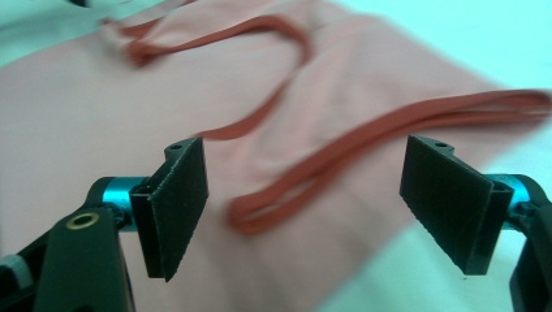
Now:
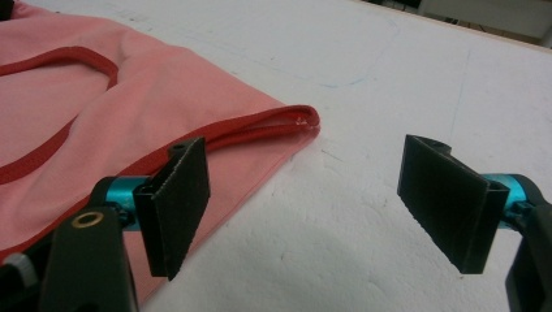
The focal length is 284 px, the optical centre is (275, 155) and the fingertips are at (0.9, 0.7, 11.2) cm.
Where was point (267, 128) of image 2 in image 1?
[484, 113]
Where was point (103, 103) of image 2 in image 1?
[310, 72]
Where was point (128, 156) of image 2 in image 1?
[335, 126]
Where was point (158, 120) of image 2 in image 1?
[360, 93]
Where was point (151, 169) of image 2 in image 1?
[361, 142]
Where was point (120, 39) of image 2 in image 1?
[311, 7]
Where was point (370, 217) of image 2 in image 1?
out of view
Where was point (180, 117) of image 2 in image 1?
[383, 92]
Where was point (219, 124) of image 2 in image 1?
[430, 103]
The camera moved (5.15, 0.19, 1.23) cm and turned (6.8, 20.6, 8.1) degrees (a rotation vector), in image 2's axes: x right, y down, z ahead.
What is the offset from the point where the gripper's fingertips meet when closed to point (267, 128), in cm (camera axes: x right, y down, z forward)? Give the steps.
Same point in image 1: (484, 113)
Lens distortion: small
With the camera's turn undone = (484, 113) rotated by (-6.8, -20.6, -8.1) degrees = (350, 134)
Shift in x = 350 - 267 = 83 px
Pixels from centre = 350 - 275 = 75 px
Depth = (focal length × move right - pixels from centre × move ahead) / shift = (284 × 5.15 - 75 × 1.23) / 83 = (1462.6 - 92.25) / 83 = 1370.35 / 83 = 16.5 cm
Right of the camera = (x - centre x) × depth / focal length = (267 - 275) × 16.5 / 284 = -0.5 cm
Down from the camera = (y - centre y) × depth / focal length = (128 - 155) × 16.5 / 284 = -1.6 cm
From the fingertips = (right, down, depth) - fingertips = (-0.5, -1.6, 16.5) - (0.9, 0.7, 11.2) = (-1.4, -2.3, 5.3) cm
Is that point where the fingertips would close? no
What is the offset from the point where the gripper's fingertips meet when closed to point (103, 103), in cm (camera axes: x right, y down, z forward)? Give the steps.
Same point in image 1: (310, 72)
Lens distortion: small
With the camera's turn undone = (310, 72) rotated by (-6.8, -20.6, -8.1) degrees = (197, 109)
Shift in x = 197 - 103 = 94 px
Pixels from centre = 197 - 275 = -78 px
Depth = (focal length × move right - pixels from centre × move ahead) / shift = (284 × 5.15 - (-78) × 1.23) / 94 = (1462.6 - (-95.94)) / 94 = 1558.54 / 94 = 16.6 cm
Right of the camera ≈ -10.2 cm
Down from the camera ≈ -3.1 cm
From the fingertips = (right, down, depth) - fingertips = (-10.2, -3.1, 16.6) - (0.9, 0.7, 11.2) = (-11.1, -3.8, 5.4) cm
Is that point where the fingertips would close? no
